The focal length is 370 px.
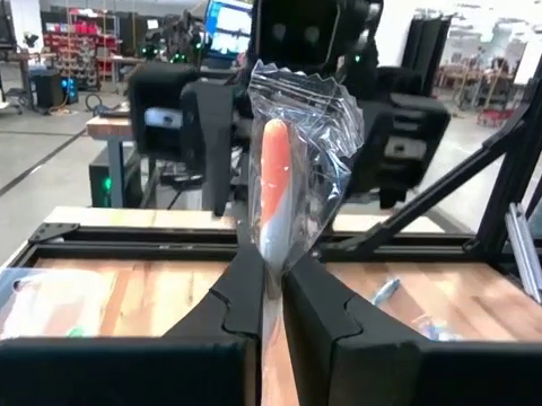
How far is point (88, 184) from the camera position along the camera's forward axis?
10.391 feet

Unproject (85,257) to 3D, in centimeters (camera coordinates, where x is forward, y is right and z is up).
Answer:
(52.6, -28.0, -8.3)

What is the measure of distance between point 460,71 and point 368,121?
5.37m

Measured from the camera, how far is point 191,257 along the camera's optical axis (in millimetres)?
559

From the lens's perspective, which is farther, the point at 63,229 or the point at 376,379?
the point at 63,229

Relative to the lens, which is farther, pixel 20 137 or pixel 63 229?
pixel 20 137

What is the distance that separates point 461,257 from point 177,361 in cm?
69.9

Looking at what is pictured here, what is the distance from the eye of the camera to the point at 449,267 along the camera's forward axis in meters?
0.62

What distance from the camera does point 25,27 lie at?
4.60 metres

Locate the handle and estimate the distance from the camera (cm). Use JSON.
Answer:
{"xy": [267, 254], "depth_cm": 10.1}

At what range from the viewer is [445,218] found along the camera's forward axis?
308.1 cm

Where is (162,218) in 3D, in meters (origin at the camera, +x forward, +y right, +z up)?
(0.672, -0.205, -0.029)

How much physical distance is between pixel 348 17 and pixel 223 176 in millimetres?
113

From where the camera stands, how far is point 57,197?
2842mm

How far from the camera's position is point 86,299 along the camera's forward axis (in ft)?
1.38

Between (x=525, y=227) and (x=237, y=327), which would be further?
(x=525, y=227)

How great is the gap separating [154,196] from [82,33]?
3.68 metres

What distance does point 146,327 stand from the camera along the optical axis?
0.42 metres
